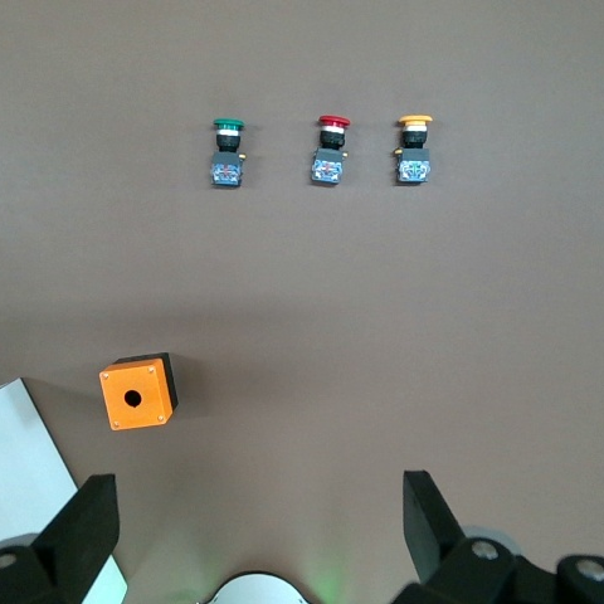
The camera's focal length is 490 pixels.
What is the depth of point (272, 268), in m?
0.641
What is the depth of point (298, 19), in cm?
58.8
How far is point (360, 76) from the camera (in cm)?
59.8
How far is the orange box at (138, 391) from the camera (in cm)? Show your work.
Physical size ~ 8.7 cm
Opposite edges: (104, 398), (173, 385)
Size in pixels = sqrt((173 - 104)**2 + (398 - 385)**2) = 70 px
Depth = focal length * physical size / size in pixels = 490 * 8.7 / 70 = 60.9 cm
